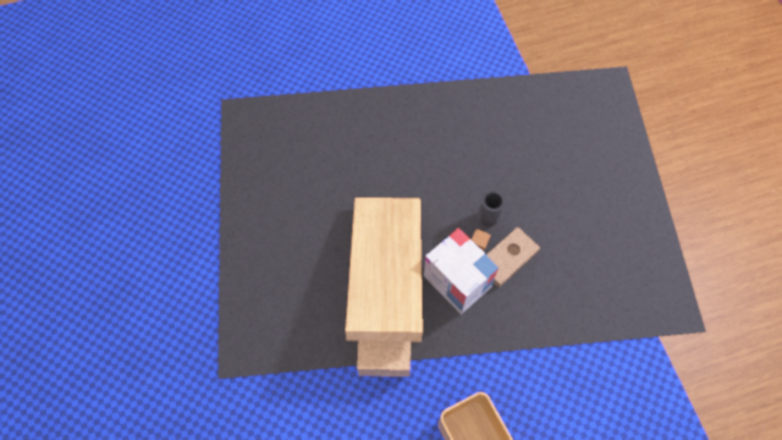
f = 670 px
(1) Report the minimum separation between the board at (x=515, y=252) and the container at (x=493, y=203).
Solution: 1.0 inches.
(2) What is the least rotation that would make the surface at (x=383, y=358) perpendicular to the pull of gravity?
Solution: 0°.
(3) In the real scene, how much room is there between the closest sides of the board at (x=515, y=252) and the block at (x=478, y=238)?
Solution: 0.3 inches.
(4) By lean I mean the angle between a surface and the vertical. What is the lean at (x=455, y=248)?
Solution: 90°.
